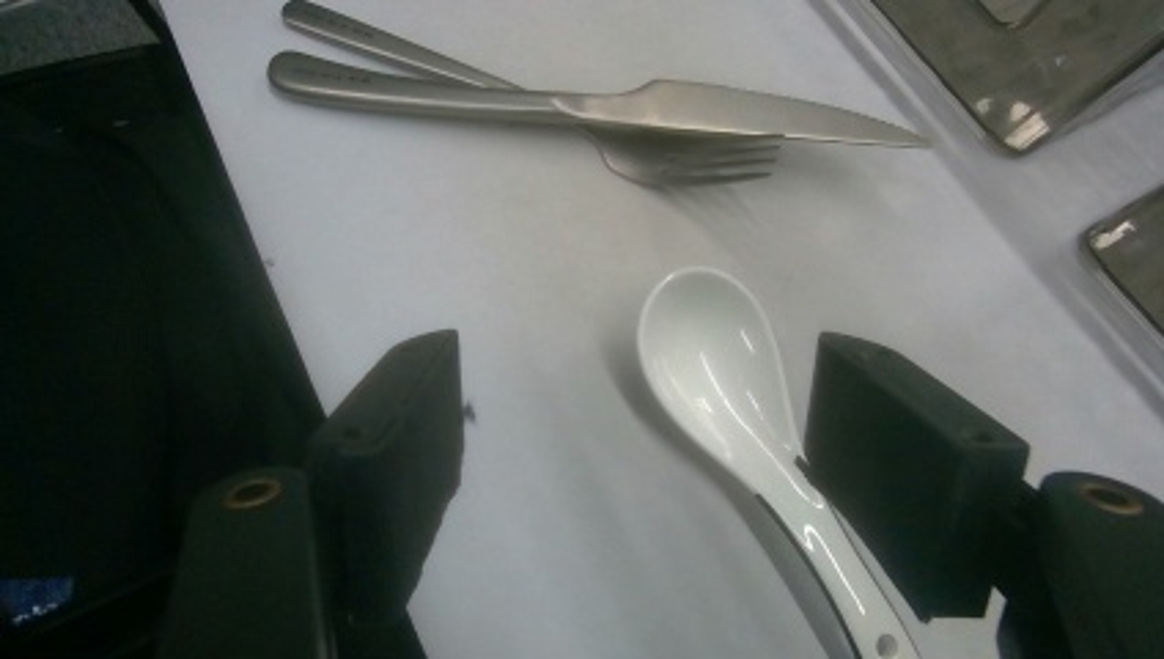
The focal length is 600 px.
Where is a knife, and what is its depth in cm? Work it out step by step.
Location: (682, 108)
Edges: (269, 77), (890, 124)
Span in the image = √((890 - 269)² + (124 - 77)²) = 623 px
True span ≈ 21.6 cm
Depth = focal length · true span / span in the image = 600 · 21.6 / 623 = 20.8 cm
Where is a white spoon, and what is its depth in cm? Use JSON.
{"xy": [709, 355], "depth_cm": 17.9}
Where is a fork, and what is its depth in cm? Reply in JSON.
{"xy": [660, 160], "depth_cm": 21.2}
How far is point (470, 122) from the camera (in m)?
0.215
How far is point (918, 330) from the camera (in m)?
0.202
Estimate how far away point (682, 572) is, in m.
0.170
